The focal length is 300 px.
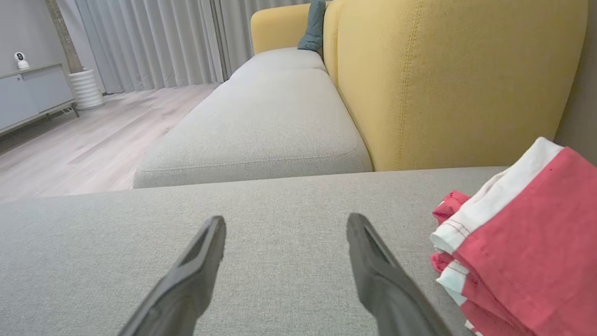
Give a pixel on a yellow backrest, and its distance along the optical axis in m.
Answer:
[453, 66], 0.514 m

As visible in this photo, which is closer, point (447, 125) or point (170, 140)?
point (447, 125)

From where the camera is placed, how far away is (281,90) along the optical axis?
112.8 centimetres

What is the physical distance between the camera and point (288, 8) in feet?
8.88

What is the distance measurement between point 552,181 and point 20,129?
143.07 inches

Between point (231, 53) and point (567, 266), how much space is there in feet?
12.82

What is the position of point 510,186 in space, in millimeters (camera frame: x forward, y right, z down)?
(221, 152, 14)

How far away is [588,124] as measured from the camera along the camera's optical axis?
517 millimetres

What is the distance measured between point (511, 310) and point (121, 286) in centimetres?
32.2

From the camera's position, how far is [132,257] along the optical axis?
318mm

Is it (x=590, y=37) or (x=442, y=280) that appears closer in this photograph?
(x=442, y=280)

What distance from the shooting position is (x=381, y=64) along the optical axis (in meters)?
0.62

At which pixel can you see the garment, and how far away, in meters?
(563, 261), 0.184 meters

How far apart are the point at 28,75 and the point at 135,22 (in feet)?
5.16

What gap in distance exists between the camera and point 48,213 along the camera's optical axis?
451 mm

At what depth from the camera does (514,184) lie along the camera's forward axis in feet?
0.73

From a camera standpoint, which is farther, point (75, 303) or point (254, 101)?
point (254, 101)

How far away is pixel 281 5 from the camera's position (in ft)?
11.47

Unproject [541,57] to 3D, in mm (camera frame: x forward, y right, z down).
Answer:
(504, 386, -176)
